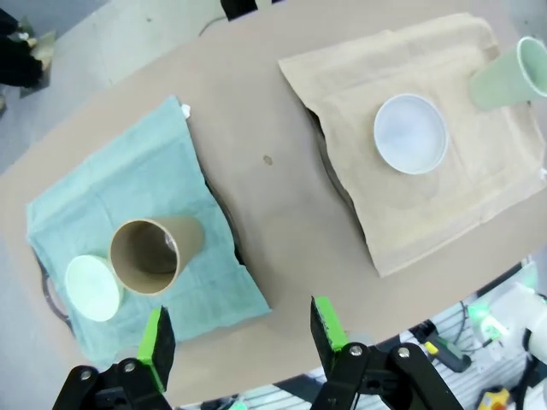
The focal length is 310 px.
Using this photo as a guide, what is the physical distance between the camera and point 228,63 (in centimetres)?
45.6

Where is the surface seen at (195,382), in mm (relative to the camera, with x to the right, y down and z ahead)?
(-135, 320, 513)

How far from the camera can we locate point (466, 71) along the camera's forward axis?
422 mm

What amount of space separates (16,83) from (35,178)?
4.413ft

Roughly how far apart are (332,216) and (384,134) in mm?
147

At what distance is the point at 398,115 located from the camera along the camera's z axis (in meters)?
0.415

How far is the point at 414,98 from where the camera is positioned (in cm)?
40.1

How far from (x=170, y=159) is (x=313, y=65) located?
0.873 ft

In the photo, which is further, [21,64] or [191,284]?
[21,64]

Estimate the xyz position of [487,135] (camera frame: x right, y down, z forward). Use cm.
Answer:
(37.9, -13.1, 42.8)

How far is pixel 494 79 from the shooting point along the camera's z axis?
1.095ft

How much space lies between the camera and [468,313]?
604mm

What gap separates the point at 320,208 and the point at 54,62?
1.846 m

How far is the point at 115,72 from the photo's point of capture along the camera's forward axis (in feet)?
4.468

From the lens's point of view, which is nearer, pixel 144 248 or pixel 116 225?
pixel 144 248

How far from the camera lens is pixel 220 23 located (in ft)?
4.278

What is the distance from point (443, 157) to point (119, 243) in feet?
1.587

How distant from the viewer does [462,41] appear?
1.357ft

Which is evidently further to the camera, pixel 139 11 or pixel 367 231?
pixel 139 11

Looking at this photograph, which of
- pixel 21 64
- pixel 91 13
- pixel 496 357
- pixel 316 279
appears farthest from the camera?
pixel 91 13

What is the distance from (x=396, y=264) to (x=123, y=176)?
1.523 feet

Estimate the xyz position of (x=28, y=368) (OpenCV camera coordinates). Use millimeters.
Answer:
(-1465, 965, 1319)

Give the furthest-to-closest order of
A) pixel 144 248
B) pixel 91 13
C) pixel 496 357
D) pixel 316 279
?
1. pixel 91 13
2. pixel 496 357
3. pixel 316 279
4. pixel 144 248
